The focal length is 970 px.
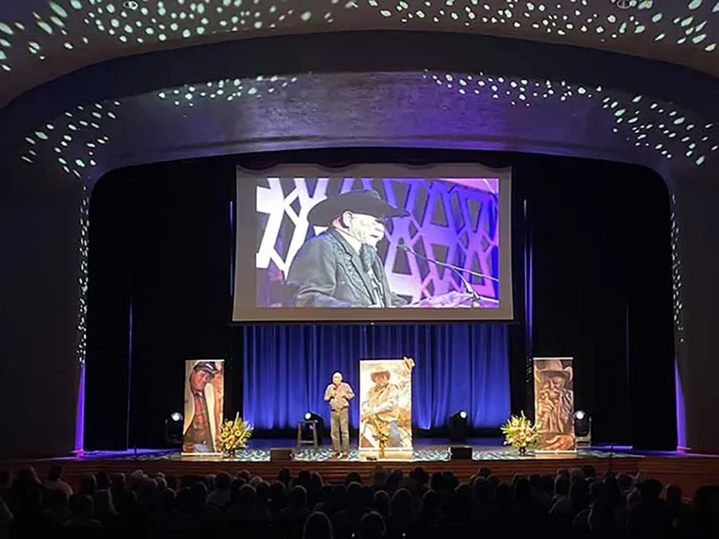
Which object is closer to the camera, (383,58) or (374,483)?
(374,483)

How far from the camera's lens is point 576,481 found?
6.29 m

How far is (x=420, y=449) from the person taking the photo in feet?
46.9

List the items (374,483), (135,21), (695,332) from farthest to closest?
(695,332), (135,21), (374,483)

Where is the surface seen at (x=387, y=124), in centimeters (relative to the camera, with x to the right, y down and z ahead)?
(39, -202, 1353)

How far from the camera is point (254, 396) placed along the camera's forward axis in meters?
16.5

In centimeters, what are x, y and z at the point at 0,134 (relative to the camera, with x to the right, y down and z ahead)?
(-475, -180, 1301)

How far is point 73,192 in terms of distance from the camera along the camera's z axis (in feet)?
44.8

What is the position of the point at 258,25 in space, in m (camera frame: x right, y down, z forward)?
(-1.15, -2.78, 11.12)

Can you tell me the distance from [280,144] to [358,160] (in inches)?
57.1

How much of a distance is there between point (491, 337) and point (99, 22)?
848 cm

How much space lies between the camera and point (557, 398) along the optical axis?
14187 mm

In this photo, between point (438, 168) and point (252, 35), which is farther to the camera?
point (438, 168)

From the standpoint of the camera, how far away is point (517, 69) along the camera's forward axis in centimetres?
1166

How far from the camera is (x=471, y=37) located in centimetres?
1158

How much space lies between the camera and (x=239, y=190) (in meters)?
14.6

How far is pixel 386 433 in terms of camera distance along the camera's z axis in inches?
540

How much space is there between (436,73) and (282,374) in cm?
684

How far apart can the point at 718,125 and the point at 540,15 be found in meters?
3.20

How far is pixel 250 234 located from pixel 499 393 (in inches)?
200

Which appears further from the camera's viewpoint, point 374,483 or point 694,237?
point 694,237

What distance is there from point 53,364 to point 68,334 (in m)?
0.46

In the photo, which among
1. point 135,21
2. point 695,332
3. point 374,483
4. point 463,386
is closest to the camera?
point 374,483
